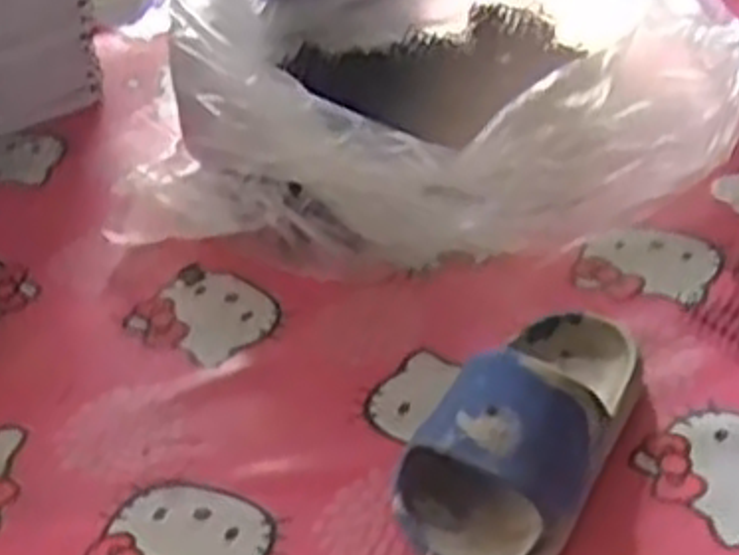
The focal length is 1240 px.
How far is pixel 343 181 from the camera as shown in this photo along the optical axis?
0.715 metres

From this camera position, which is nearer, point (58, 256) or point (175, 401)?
point (175, 401)

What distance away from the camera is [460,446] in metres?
0.567

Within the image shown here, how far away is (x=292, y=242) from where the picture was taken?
2.401 feet

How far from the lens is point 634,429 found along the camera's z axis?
2.036 ft

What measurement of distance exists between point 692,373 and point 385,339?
0.542 feet

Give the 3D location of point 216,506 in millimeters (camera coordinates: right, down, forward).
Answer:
(-74, 112, 608)

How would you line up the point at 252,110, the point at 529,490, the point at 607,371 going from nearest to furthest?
the point at 529,490 → the point at 607,371 → the point at 252,110

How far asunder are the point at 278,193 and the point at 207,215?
0.052m

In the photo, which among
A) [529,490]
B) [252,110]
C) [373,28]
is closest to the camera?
[529,490]

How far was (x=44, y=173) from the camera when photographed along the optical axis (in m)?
0.866

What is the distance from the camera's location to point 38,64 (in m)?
0.943

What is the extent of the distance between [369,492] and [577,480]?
0.337 feet

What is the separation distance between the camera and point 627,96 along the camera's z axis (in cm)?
78.1

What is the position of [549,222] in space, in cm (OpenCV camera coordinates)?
(11.0, -3.3, 76.2)

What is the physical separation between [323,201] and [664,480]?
0.258 meters

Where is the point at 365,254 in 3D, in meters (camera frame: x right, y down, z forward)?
(-0.002, -0.013, 0.733)

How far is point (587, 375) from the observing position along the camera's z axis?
2.124ft

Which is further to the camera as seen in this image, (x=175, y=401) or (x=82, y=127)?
(x=82, y=127)

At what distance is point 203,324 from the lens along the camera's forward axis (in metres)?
0.720

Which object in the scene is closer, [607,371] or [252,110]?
[607,371]

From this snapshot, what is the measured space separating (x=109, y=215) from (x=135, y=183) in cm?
3.2

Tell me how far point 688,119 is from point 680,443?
24.2cm
